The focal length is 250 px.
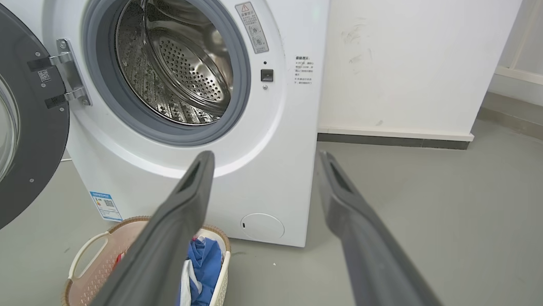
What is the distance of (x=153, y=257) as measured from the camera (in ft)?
0.217

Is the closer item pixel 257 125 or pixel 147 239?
pixel 147 239

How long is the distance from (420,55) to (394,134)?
1.055 ft

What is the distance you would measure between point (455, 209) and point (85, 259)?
3.687ft

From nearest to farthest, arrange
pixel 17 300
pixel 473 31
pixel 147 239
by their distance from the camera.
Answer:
pixel 147 239
pixel 17 300
pixel 473 31

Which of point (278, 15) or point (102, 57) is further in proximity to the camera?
point (102, 57)

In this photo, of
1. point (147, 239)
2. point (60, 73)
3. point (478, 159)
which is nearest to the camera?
point (147, 239)

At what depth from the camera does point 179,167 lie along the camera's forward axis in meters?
0.603

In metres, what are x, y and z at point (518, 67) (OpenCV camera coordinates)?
(1.265, -0.436, 1.296)

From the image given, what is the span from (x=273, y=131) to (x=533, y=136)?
1.413m

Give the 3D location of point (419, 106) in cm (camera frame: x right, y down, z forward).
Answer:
(58.6, -18.7, 103.1)

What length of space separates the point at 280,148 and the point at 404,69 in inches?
28.35

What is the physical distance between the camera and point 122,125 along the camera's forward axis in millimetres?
569

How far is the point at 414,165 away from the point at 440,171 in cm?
8.7

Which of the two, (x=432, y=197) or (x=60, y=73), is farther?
(x=432, y=197)

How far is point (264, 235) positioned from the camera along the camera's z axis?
68.4 cm

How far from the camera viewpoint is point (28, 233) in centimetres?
74.9

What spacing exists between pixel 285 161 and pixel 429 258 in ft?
1.633

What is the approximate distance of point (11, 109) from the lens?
417mm

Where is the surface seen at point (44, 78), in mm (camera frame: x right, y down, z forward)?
(-435, -141, 453)

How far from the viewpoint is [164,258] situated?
0.222 ft

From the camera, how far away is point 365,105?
1.054 m

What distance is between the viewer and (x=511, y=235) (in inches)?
29.50
